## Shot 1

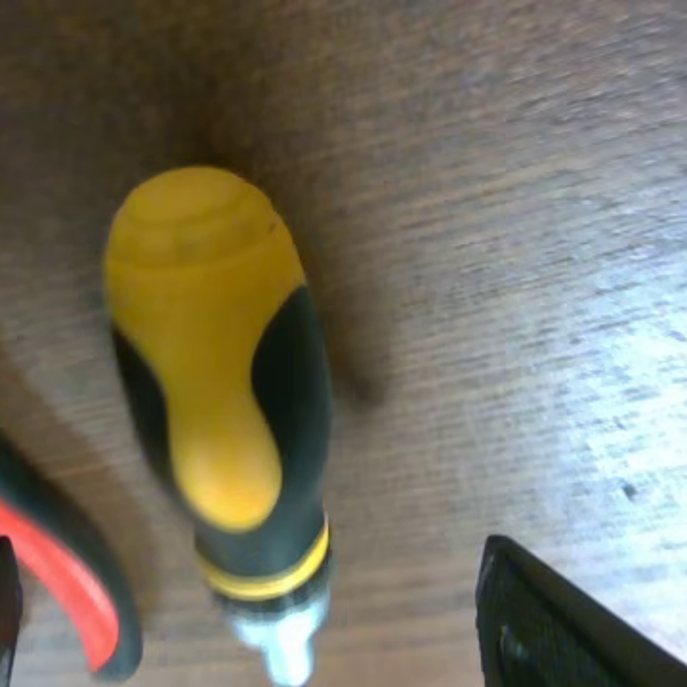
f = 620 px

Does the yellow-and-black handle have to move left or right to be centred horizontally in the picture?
Right
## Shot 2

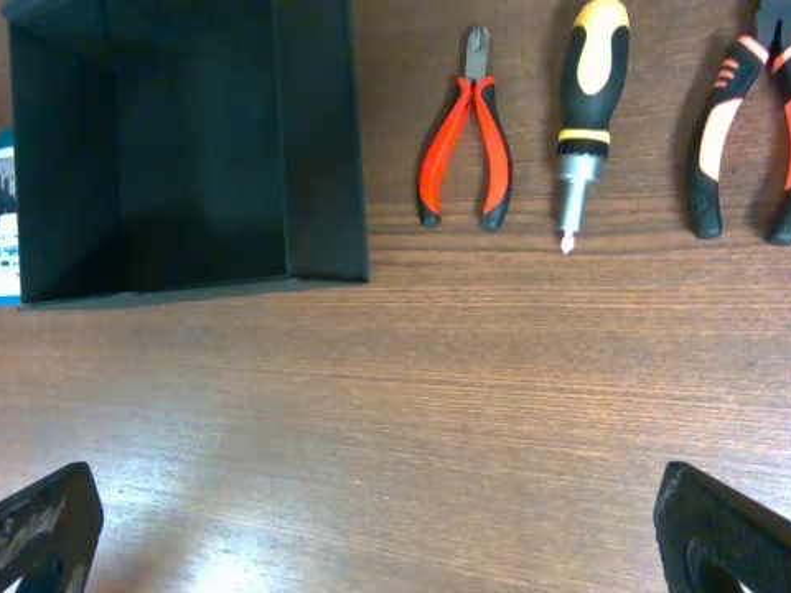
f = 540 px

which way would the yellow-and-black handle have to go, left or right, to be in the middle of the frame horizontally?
Left
